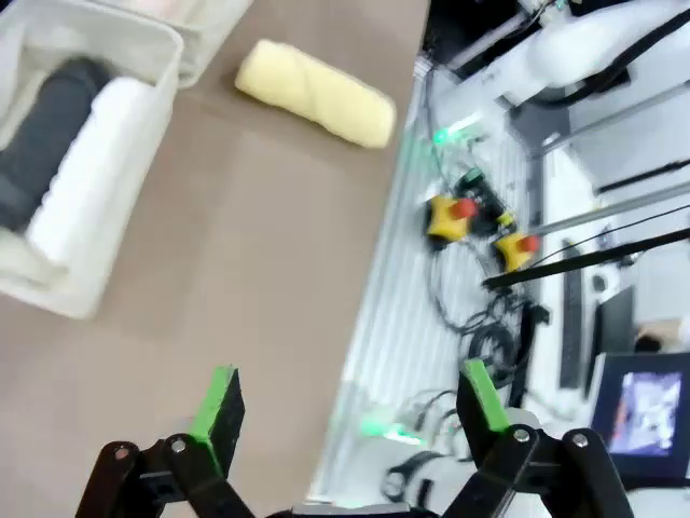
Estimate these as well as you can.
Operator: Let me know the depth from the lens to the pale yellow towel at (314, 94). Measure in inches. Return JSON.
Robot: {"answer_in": 18.4}
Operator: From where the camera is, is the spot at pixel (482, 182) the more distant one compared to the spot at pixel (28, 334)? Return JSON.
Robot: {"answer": true}
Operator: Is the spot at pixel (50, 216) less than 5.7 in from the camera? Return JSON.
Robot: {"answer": false}
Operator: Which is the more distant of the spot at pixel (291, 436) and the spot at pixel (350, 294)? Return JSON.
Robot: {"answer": "spot at pixel (350, 294)"}
